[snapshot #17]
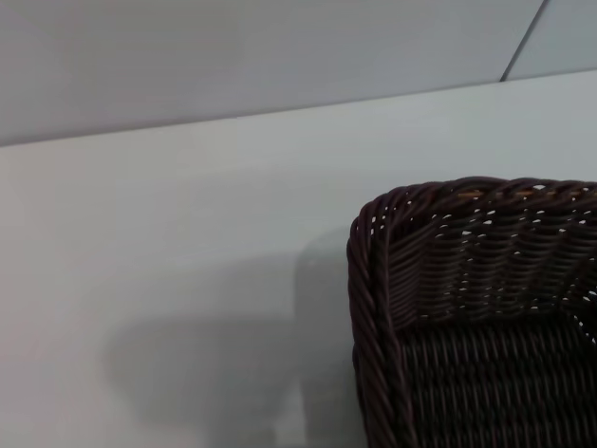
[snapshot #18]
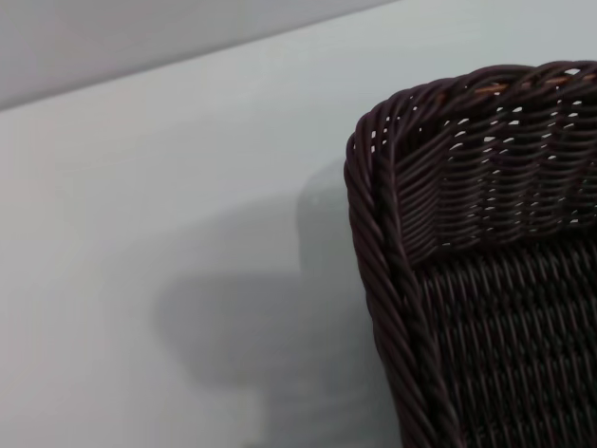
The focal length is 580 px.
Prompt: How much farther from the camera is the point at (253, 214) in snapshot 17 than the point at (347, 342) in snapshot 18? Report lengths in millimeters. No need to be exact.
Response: 95

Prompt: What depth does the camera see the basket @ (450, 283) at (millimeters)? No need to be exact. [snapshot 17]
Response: 319

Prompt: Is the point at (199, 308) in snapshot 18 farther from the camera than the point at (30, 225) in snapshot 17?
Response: No

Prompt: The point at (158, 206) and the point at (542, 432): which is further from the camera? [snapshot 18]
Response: point at (158, 206)

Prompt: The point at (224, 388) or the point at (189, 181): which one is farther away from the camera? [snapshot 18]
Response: point at (189, 181)

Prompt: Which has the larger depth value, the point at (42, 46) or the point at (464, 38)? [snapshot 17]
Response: point at (464, 38)

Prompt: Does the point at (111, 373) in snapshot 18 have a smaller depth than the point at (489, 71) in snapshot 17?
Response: Yes

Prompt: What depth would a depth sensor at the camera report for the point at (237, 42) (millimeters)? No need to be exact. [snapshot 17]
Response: 373

